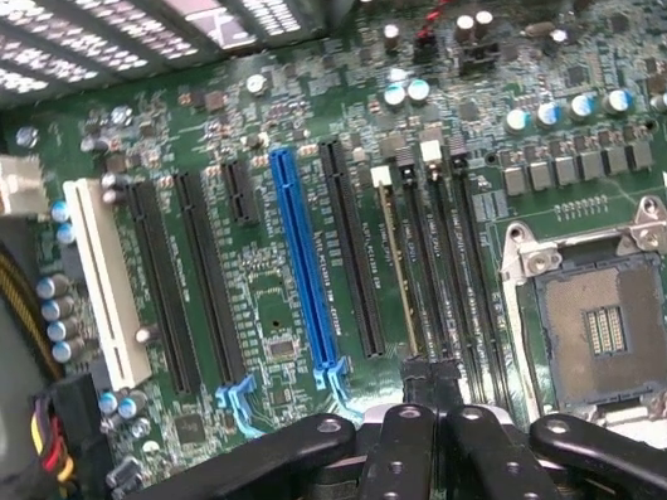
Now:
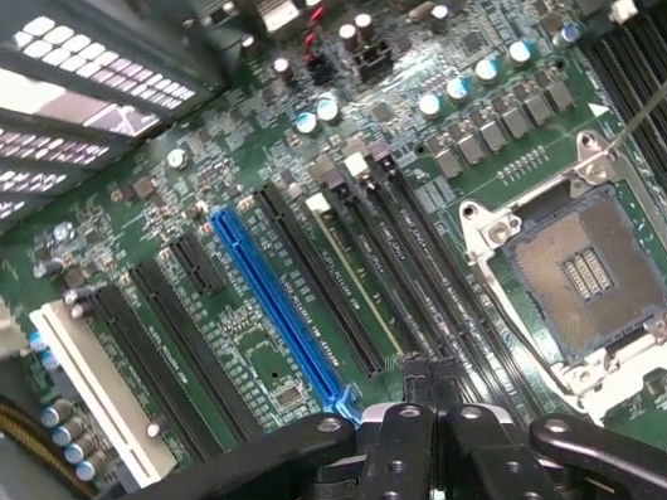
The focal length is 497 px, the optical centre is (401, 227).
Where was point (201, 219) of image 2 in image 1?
[259, 151]
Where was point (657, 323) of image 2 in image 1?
[653, 399]
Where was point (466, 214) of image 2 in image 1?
[512, 235]
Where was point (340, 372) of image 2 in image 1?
[339, 342]
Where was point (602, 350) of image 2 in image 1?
[593, 407]
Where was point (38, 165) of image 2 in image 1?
[129, 43]
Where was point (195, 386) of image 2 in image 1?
[197, 307]
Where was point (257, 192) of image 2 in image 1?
[324, 143]
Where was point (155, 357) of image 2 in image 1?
[167, 266]
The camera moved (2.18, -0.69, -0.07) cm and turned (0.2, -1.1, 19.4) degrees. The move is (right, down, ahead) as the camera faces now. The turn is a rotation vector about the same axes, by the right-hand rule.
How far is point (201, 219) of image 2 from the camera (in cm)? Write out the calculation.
Match in image 1: (259, 151)
Lens distortion: small
Without the rotation = (259, 151) rotated by (-0.2, 1.1, -19.4) degrees = (252, 203)
Parallax in x = 252 - 201 = 51 px
Pixels from centre = 252 - 401 = -149 px
Depth = (focal length * move right - pixels from centre * move ahead) / parallax = (497 * 2.18 - (-149) * (-0.07)) / 51 = (1083.46 - 10.43) / 51 = 1073.03 / 51 = 21.0 cm
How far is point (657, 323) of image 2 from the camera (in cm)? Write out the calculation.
Match in image 1: (653, 399)
Lens distortion: small
Without the rotation = (653, 399) rotated by (-0.2, 1.1, -19.4) degrees = (709, 307)
Parallax in x = 709 - 657 = 52 px
Pixels from centre = 709 - 401 = 308 px
Depth = (focal length * move right - pixels from centre * move ahead) / parallax = (497 * 2.18 - 308 * (-0.07)) / 52 = (1083.46 - (-21.56)) / 52 = 1105.02 / 52 = 21.3 cm
